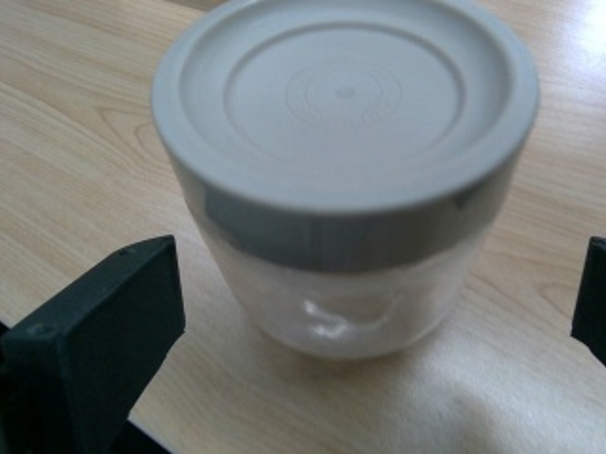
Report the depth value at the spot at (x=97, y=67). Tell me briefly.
About 251 millimeters from the camera.
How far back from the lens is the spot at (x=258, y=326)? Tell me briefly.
Around 145 millimeters.
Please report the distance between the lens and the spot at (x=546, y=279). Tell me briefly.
It's roughly 143 millimeters from the lens.
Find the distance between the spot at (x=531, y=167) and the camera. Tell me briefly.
Somewhere near 174 millimeters.
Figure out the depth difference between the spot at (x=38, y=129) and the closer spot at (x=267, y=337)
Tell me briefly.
by 79 millimeters
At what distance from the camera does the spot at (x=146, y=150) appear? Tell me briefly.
204 millimeters.
